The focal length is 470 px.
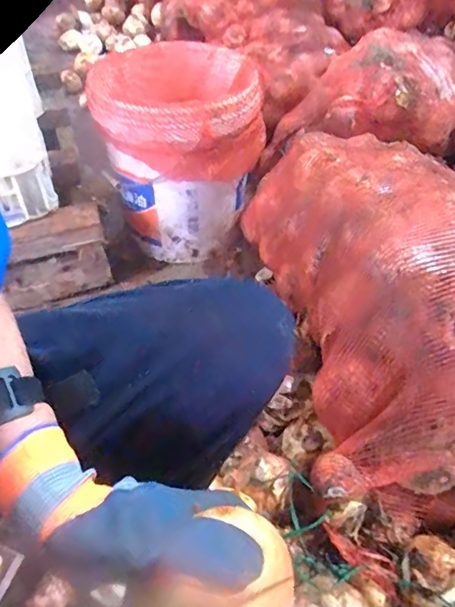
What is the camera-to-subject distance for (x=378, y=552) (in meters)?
0.534

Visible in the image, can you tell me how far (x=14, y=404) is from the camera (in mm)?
288

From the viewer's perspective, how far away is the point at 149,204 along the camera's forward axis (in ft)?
2.787

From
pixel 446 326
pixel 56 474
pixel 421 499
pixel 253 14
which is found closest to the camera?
pixel 56 474

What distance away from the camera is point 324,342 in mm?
591

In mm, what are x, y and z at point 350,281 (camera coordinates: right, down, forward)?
(152, -27, 578)

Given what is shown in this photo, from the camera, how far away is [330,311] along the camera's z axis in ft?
1.932

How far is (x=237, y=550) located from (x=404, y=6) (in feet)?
4.711

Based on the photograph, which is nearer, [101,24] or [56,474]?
[56,474]

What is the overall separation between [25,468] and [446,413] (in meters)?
0.434

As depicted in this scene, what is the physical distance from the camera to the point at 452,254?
0.522 meters

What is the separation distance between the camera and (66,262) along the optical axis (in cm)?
84.3

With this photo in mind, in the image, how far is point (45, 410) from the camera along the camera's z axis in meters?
0.301

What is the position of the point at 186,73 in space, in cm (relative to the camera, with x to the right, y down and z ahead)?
(-7.7, -43.1, 87.3)

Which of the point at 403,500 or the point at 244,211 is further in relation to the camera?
the point at 244,211

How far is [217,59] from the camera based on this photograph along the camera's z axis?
34.45 inches

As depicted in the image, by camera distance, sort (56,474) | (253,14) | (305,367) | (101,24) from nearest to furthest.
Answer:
(56,474) < (305,367) < (253,14) < (101,24)

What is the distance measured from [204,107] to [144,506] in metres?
0.595

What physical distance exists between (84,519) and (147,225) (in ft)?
2.303

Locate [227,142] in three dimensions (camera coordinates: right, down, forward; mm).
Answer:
(-1, -263, 760)

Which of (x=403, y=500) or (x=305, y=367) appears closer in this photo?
(x=403, y=500)

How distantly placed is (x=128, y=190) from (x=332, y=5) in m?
0.890

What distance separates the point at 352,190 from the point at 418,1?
870 mm
